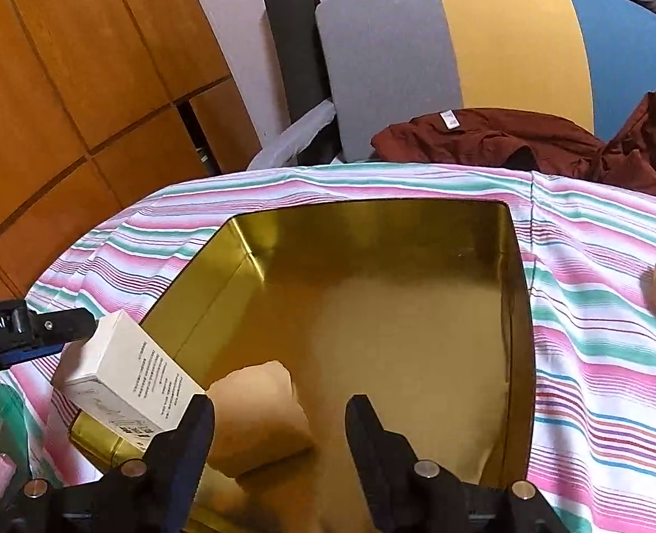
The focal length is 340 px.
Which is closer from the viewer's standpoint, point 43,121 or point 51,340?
point 51,340

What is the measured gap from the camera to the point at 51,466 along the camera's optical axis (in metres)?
0.20

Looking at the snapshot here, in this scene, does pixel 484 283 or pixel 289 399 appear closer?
pixel 289 399

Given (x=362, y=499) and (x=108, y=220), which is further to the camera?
(x=108, y=220)

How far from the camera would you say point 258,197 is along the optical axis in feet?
1.64

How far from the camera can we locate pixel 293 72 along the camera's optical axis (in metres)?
1.02

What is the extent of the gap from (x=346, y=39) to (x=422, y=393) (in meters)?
0.98

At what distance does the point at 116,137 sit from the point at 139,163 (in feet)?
0.38

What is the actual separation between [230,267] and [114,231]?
37.8 cm

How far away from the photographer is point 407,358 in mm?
227

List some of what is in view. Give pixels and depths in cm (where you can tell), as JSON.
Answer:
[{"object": "gold tin box", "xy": [370, 312], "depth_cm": 26.8}, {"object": "tin floor", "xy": [398, 359], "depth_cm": 22.7}, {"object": "grey-yellow-blue chair", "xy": [499, 44]}, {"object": "maroon garment", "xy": [538, 145], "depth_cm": 69.5}]

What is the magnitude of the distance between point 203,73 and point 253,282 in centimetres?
115.1

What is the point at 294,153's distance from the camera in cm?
76.1

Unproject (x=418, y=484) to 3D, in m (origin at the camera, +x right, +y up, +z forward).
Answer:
(0.024, -0.051, 0.068)

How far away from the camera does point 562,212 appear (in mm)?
312

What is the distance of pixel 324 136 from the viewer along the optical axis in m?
1.05

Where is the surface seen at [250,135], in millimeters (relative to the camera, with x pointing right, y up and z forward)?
(-316, 578, 1397)

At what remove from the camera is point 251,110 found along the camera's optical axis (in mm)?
1374
